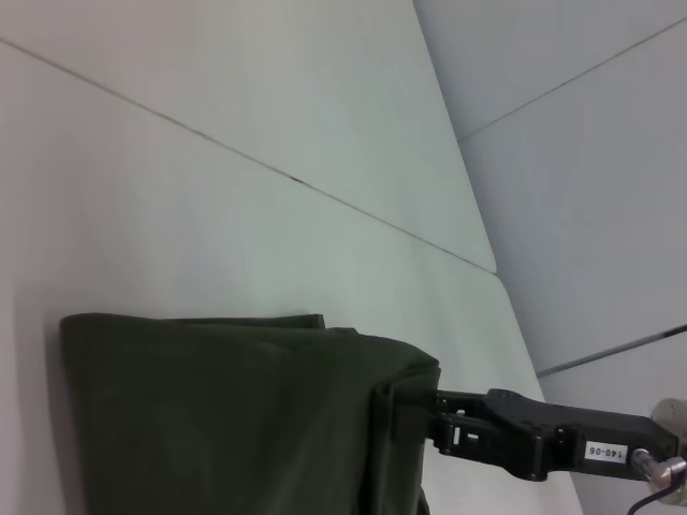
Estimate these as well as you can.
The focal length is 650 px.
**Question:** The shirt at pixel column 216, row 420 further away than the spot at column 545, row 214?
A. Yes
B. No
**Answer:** B.

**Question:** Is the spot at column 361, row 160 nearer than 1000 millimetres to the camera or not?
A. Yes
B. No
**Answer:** A.

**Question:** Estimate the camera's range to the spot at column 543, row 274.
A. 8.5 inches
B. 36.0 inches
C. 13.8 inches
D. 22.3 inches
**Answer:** B.

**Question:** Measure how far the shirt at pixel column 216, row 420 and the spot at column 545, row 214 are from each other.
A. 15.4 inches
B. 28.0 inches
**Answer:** B.

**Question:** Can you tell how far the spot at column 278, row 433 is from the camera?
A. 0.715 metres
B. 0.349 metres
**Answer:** B.

